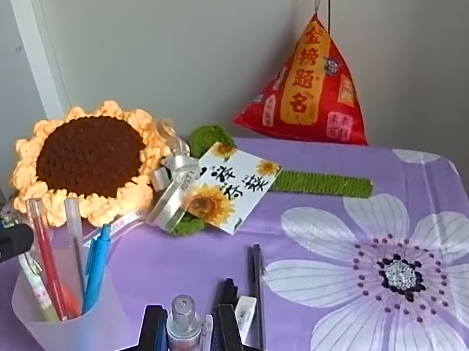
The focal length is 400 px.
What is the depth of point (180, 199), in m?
0.403
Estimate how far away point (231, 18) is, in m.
0.620
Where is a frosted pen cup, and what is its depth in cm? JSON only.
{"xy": [80, 345], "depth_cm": 27.3}
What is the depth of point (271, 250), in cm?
39.5
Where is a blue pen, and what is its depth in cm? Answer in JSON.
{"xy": [98, 254], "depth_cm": 27.0}
